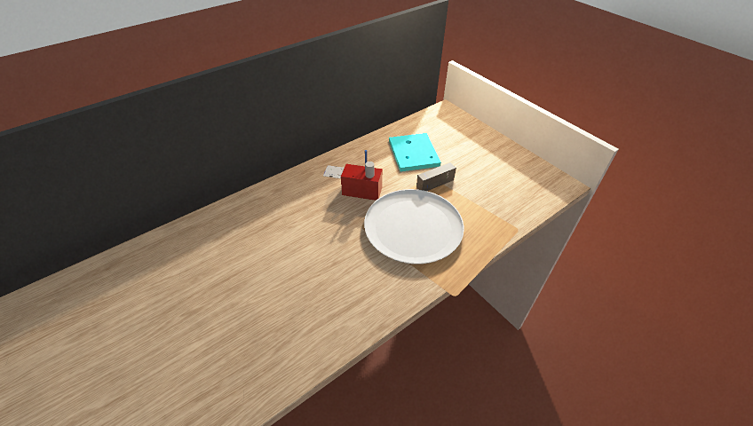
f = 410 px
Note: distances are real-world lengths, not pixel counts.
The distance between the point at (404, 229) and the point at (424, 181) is 17.3 centimetres.
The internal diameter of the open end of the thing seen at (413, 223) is 27.2 centimetres.
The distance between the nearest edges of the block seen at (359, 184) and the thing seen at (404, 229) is 1.0 centimetres.
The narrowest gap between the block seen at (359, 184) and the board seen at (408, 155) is 9.6 centimetres.
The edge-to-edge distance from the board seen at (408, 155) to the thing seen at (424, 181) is 4.6 centimetres.
